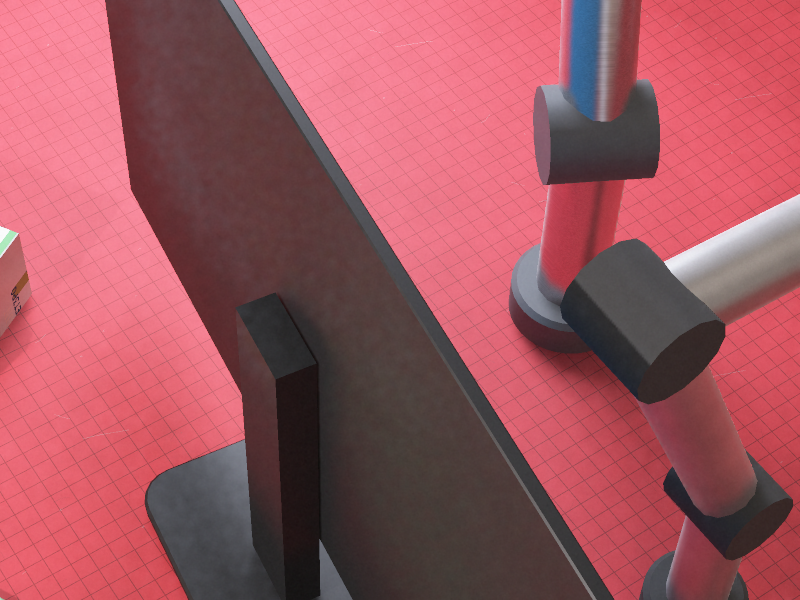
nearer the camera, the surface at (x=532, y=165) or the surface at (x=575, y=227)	surface at (x=575, y=227)
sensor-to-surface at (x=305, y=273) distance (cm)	99
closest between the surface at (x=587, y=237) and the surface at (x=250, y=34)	surface at (x=250, y=34)
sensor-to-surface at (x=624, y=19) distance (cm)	118
